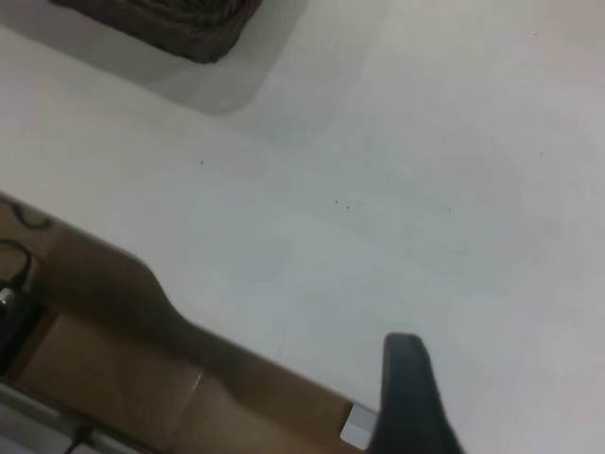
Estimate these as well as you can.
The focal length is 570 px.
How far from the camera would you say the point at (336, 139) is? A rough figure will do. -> 18 in, roughly.
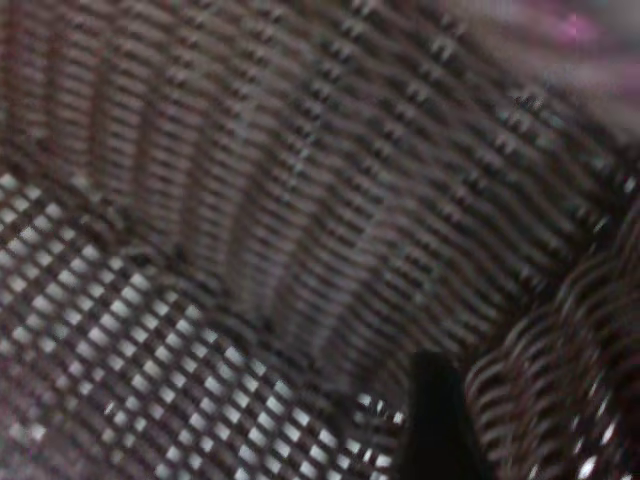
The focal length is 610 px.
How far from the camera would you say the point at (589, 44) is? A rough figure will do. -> 6 in, roughly.
